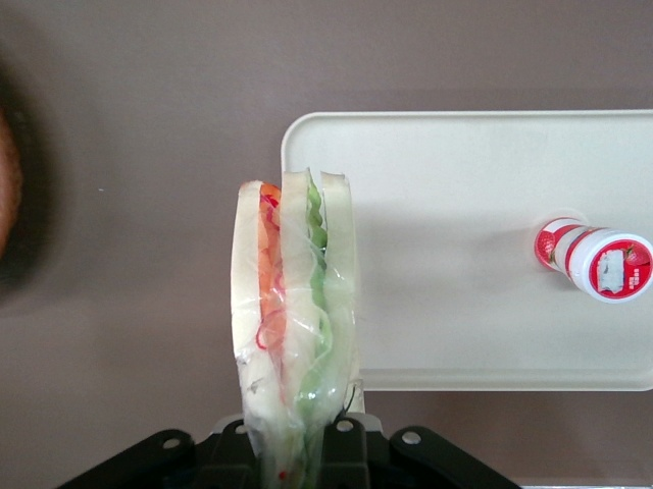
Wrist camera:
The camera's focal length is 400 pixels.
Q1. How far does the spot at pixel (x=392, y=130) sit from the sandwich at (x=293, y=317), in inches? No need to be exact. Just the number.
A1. 10

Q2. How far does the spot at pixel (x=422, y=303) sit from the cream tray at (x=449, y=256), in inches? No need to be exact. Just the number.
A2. 2

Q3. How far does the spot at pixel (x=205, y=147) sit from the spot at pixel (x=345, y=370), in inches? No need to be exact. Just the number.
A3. 11

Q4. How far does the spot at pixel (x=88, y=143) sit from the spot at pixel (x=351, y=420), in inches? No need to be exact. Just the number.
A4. 14

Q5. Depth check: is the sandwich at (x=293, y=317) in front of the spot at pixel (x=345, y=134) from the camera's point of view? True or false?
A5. True

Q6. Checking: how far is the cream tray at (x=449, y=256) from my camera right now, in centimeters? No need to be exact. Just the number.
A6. 37

